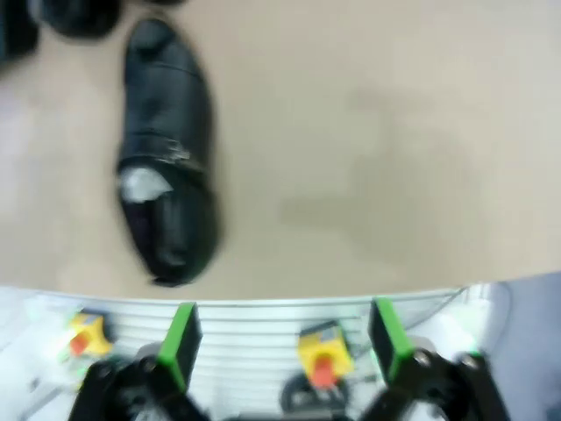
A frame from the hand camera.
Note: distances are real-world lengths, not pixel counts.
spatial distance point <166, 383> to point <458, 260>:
335 millimeters.
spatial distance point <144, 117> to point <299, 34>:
167 millimeters.
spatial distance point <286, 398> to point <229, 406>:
164 millimeters.
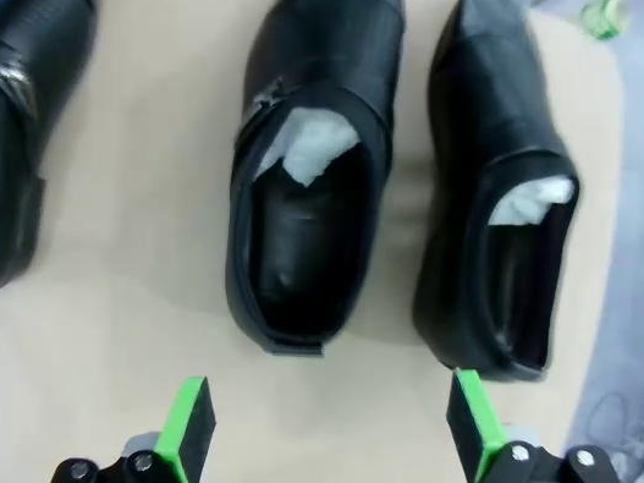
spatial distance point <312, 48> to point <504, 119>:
109 millimeters.
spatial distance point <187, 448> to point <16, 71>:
207 millimeters.
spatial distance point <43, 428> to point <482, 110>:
368 millimeters.
